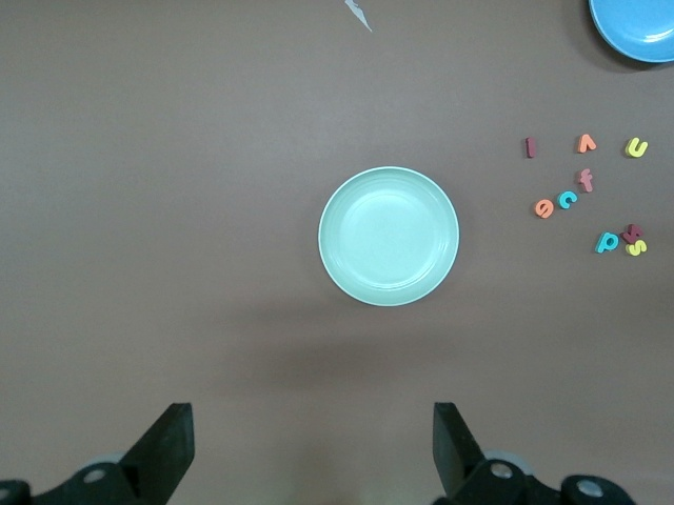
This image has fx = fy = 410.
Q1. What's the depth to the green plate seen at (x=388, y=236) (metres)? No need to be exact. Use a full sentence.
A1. The distance from the camera to the green plate seen at (x=388, y=236) is 0.59 metres.

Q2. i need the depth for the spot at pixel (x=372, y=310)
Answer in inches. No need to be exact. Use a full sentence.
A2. From the viewpoint of this photo, the spot at pixel (x=372, y=310) is 24 inches away.

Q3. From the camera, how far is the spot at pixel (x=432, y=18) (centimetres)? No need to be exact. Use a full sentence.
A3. From the viewpoint of this photo, the spot at pixel (x=432, y=18) is 55 centimetres away.

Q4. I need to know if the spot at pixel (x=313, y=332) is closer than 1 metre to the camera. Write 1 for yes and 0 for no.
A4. 1

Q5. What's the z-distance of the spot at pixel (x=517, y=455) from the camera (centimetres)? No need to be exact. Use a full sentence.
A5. Looking through the camera, the spot at pixel (x=517, y=455) is about 65 centimetres away.

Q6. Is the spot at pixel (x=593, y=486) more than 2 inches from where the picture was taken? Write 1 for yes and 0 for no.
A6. 1

